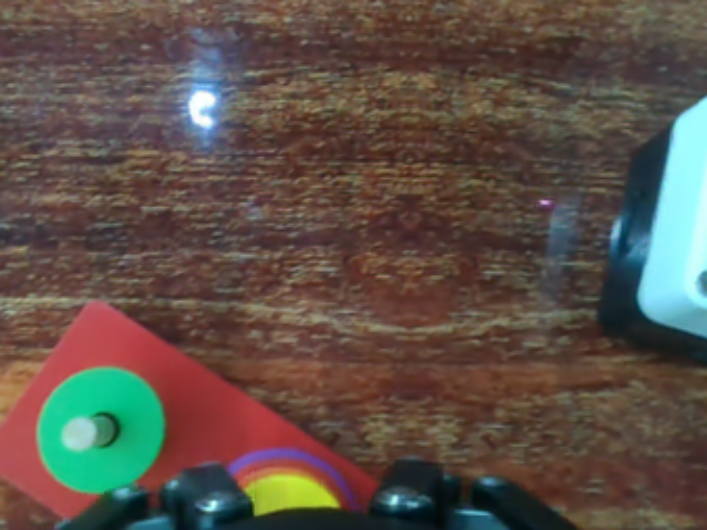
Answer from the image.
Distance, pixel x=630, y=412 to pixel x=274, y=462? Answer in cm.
about 12.3 centimeters
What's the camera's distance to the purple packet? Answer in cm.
I can't see the purple packet here.
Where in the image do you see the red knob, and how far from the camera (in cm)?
No red knob in view, so I can't say.
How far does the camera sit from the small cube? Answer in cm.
I don't see any small cube in this image.
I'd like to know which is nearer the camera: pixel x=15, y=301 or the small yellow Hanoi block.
the small yellow Hanoi block
